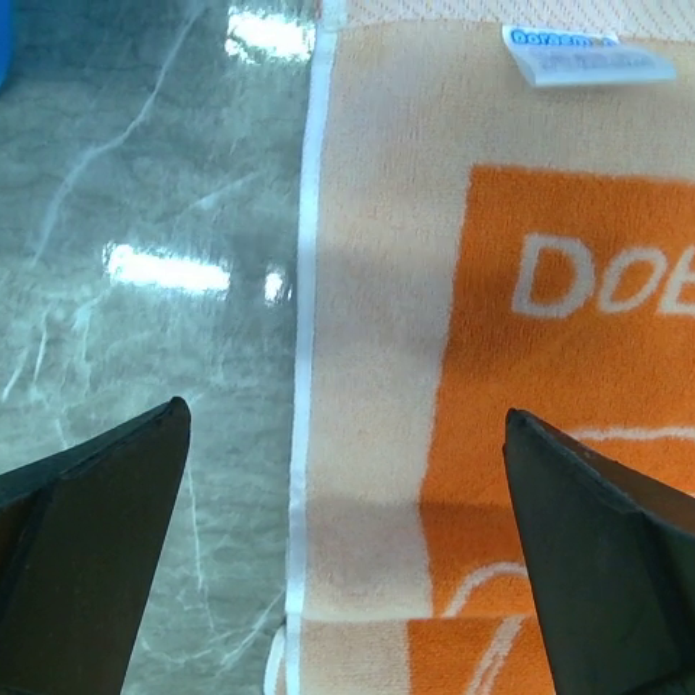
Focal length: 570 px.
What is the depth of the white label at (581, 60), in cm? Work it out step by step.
Real span ≈ 3.9 cm
Endpoints: (513, 55), (673, 69)
Span in the image = √((673 - 513)² + (69 - 55)²) = 161 px
Distance = focal length × real span / span in the image = 570 × 3.9 / 161 = 13.8 cm
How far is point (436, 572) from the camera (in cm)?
20.6
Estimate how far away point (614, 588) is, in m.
0.08
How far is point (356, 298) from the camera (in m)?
0.19
